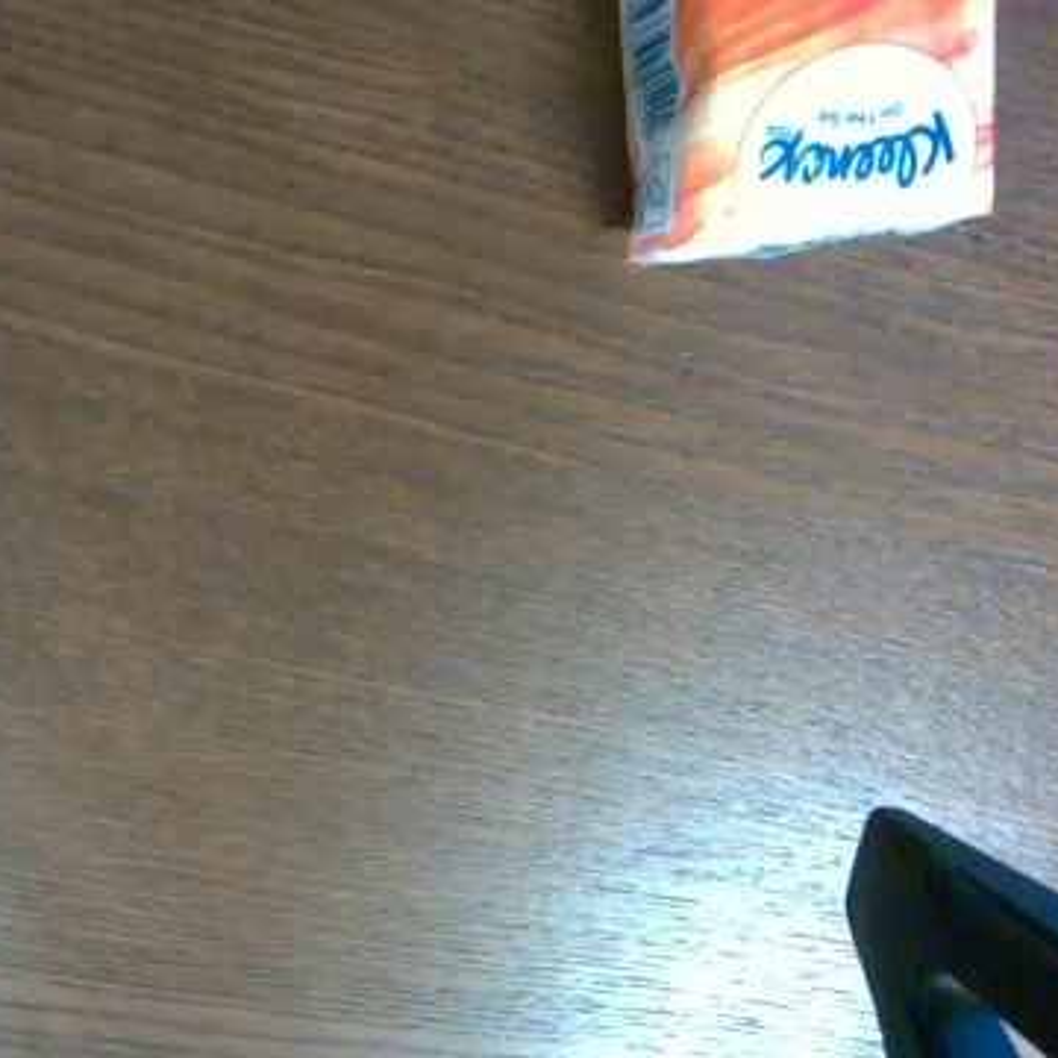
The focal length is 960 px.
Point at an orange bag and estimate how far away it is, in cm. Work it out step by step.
Pixel: (809, 101)
Opposite edges: (630, 132), (991, 132)
Apparent size = 991 - 630 = 361 px
True size: about 5.3 cm
Depth = focal length * true size / apparent size = 960 * 5.3 / 361 = 14.1 cm
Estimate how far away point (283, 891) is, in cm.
20.8
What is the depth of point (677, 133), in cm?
14.6
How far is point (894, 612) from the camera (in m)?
0.20
